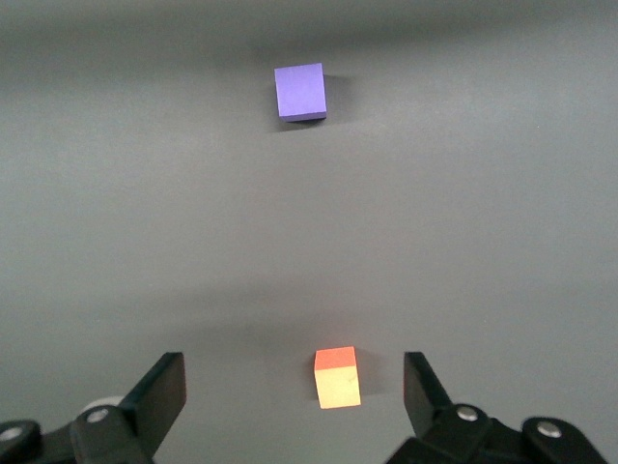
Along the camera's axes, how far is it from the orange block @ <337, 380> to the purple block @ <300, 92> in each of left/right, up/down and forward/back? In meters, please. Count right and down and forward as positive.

-0.052, -0.395, -0.061

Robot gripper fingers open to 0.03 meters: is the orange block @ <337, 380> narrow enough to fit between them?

no

